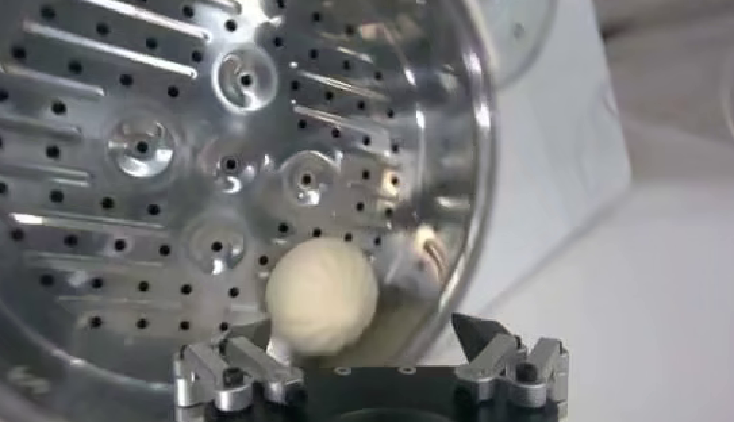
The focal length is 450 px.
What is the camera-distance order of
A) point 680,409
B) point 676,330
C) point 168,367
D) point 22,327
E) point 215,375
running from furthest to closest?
point 676,330 > point 680,409 > point 168,367 > point 22,327 > point 215,375

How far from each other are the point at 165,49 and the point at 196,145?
0.055m

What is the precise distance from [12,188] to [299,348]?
0.590ft

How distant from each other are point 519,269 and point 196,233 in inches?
18.46

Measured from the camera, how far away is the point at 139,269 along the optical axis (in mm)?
252

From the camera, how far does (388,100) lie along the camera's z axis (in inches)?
12.47

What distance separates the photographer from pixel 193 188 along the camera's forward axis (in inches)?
10.28

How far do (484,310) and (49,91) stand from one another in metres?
0.522

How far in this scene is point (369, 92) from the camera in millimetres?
310

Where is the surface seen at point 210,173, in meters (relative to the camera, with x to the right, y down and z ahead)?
(-0.095, -0.022, 0.264)

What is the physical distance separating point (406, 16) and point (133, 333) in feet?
0.845

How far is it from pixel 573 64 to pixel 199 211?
54.9cm

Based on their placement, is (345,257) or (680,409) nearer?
(345,257)

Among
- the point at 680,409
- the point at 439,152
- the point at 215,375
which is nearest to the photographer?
the point at 215,375

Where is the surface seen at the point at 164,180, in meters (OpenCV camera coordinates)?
(-0.118, -0.018, 0.253)

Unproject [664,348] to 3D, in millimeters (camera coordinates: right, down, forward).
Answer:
(295, 136, 450)

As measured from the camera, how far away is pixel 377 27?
304 mm

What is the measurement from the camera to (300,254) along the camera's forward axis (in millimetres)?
280

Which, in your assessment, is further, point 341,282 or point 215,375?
point 341,282

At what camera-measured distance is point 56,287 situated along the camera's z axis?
232 mm

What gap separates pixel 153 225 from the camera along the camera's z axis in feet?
0.830

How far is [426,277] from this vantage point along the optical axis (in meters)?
0.317

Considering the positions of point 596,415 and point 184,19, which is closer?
point 184,19
